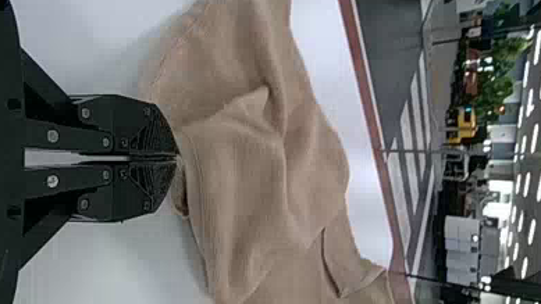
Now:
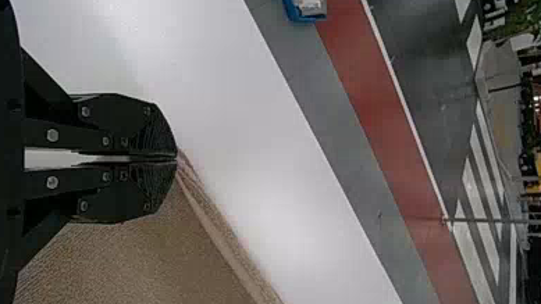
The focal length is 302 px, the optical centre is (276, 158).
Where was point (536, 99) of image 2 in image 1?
[467, 62]
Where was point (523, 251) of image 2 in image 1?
[437, 192]
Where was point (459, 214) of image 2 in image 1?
[394, 148]
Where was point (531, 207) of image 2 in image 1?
[449, 155]
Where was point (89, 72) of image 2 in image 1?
out of view
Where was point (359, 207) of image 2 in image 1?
hidden
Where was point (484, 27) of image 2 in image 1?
out of view
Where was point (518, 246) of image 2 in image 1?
[433, 187]
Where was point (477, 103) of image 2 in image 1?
[421, 54]
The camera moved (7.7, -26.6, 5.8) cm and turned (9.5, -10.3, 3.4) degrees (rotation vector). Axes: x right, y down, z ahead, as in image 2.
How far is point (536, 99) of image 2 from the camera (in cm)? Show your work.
Match in image 1: (467, 62)
Lens distortion: small
Corrected for the turn = (467, 62) rotated by (-9.5, 10.3, -3.4) degrees = (537, 92)
Shift in y = 92 - 99 = -7 px, too small to triangulate
Estimated depth ≈ 874.0 cm
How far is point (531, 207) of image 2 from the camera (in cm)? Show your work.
Match in image 1: (449, 155)
Lens distortion: small
Corrected for the turn = (449, 155) rotated by (-9.5, 10.3, -3.4) degrees = (534, 195)
Shift in y = 195 - 207 = -12 px
Pixels from centre = 195 - 158 = 37 px
Depth = (focal length × move down - pixels from centre × move ahead) / shift = (302 × (-26.6) - 37 × 5.8) / (-12) = (-8033.2 - 214.6) / (-12) = -8247.8 / (-12) = 687.3 cm
